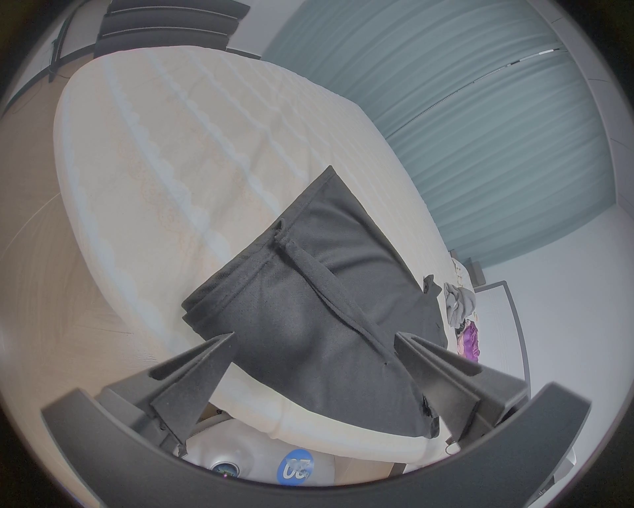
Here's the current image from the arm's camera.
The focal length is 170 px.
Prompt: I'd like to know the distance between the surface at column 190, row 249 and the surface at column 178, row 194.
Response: approximately 2.0 inches

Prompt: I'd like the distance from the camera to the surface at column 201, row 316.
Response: approximately 3.9 inches

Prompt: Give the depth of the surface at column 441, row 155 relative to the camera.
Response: approximately 43.8 inches

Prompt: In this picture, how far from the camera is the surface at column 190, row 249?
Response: approximately 4.4 inches

